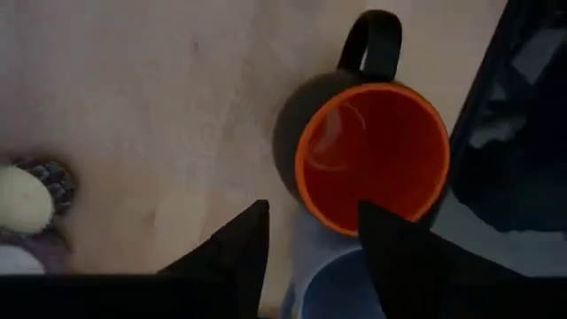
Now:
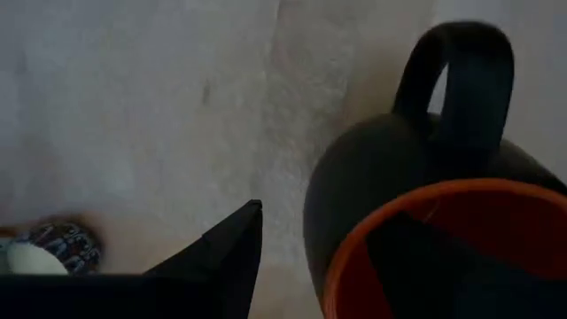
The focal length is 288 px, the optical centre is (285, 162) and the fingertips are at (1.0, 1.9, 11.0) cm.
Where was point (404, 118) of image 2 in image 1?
[345, 68]
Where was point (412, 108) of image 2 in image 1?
[350, 64]
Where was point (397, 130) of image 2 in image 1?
[341, 72]
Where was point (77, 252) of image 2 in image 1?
[58, 180]
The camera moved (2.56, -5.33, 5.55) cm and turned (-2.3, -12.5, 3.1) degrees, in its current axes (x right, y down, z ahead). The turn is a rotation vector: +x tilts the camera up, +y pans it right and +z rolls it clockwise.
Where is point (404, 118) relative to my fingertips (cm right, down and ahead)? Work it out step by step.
Match in image 1: (345, 68)
Lens distortion: small
With the camera's turn undone = (345, 68) rotated by (2.3, 12.5, -3.1) degrees = (410, 42)
Parallax in y = 42 − 118 = -76 px
Pixels from centre = 42 − 162 = -120 px
Depth = (focal length × move down − pixels from centre × move ahead) ÷ parallax = (288 × (-5.33) − (-120) × 5.55) ÷ (-76) = (-1535.04 − (-666)) ÷ (-76) = -869.04 ÷ (-76) = 11.4 cm
Right of the camera = (x − centre x) × depth ÷ focal length = (404 − 285) × 11.4 ÷ 288 = 4.7 cm
Down from the camera = (y − centre y) × depth ÷ focal length = (118 − 162) × 11.4 ÷ 288 = -1.7 cm
From the fingertips = (right, down, depth) − fingertips = (4.7, -1.7, 11.4) − (1.0, 1.9, 11.0) = (3.7, -3.6, 0.4) cm
Between the fingers? no
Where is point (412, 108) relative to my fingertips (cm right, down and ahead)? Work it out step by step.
Match in image 1: (350, 64)
Lens distortion: small
With the camera's turn undone = (350, 64) rotated by (2.3, 12.5, -3.1) degrees = (416, 37)
Parallax in y = 37 − 108 = -71 px
Pixels from centre = 37 − 162 = -125 px
Depth = (focal length × move down − pixels from centre × move ahead) ÷ parallax = (288 × (-5.33) − (-125) × 5.55) ÷ (-71) = (-1535.04 − (-693.75)) ÷ (-71) = -841.29 ÷ (-71) = 11.8 cm
Right of the camera = (x − centre x) × depth ÷ focal length = (412 − 285) × 11.8 ÷ 288 = 5.2 cm
Down from the camera = (y − centre y) × depth ÷ focal length = (108 − 162) × 11.8 ÷ 288 = -2.2 cm
From the fingertips = (right, down, depth) − fingertips = (5.2, -2.2, 11.8) − (1.0, 1.9, 11.0) = (4.2, -4.1, 0.8) cm
Between the fingers? no
